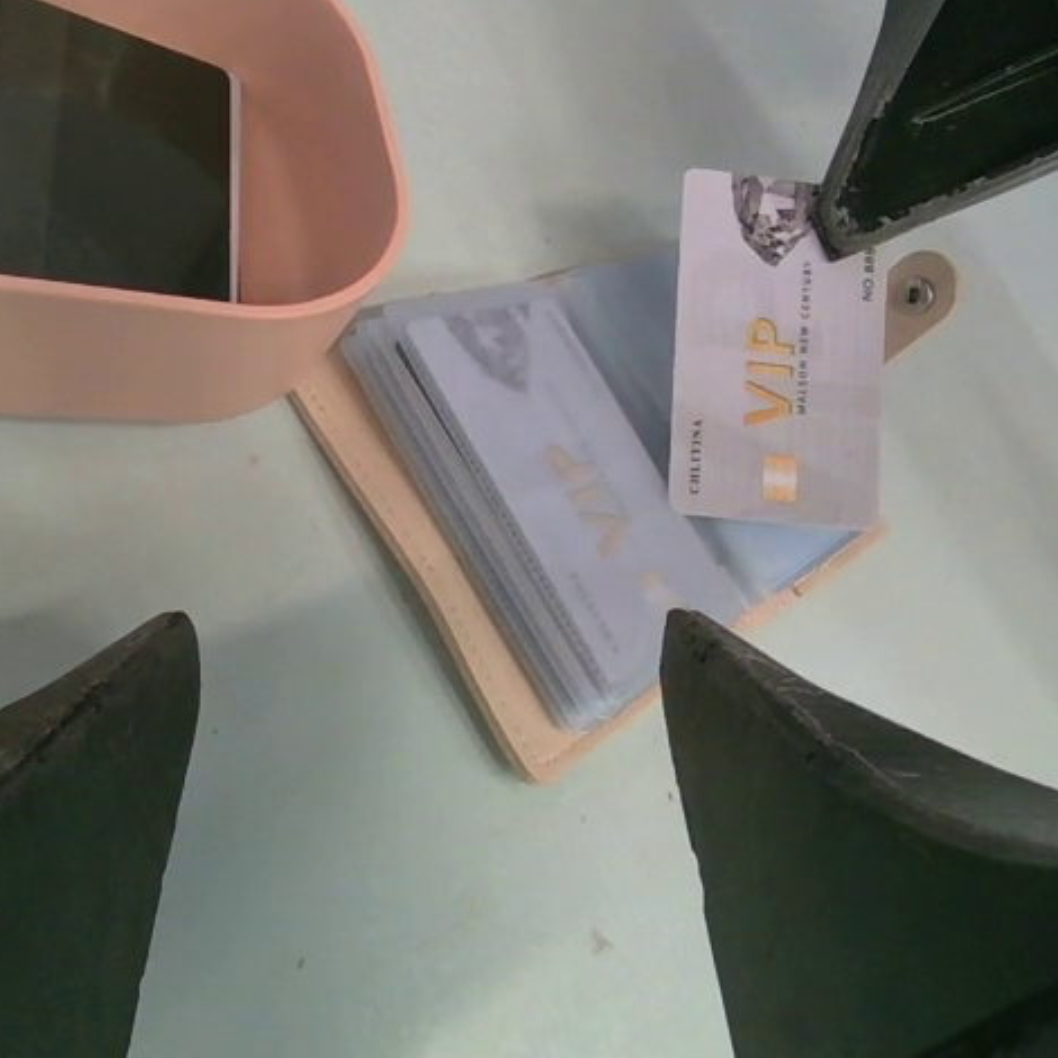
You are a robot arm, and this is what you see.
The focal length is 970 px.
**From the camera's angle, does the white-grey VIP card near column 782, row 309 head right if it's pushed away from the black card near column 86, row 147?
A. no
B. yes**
B

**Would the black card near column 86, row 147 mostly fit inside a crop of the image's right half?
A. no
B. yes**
A

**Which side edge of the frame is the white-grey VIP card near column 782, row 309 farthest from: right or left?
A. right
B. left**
B

